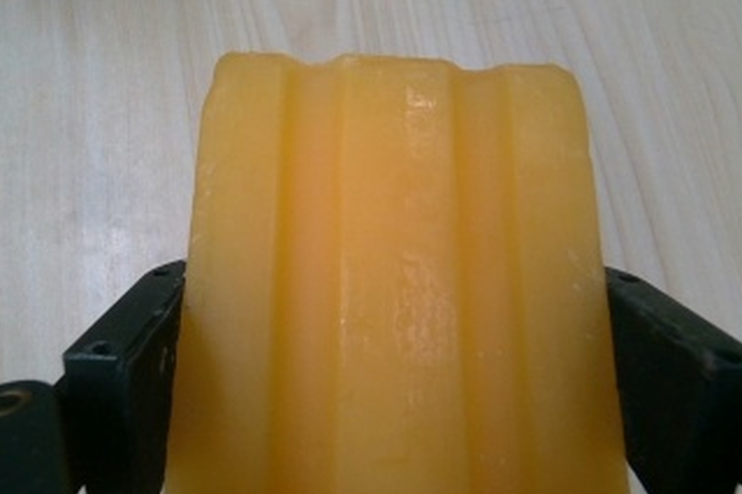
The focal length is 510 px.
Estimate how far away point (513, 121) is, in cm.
8.5
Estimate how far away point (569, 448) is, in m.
0.073
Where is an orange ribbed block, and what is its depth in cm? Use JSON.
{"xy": [395, 383], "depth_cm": 7.4}
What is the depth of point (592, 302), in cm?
7.9
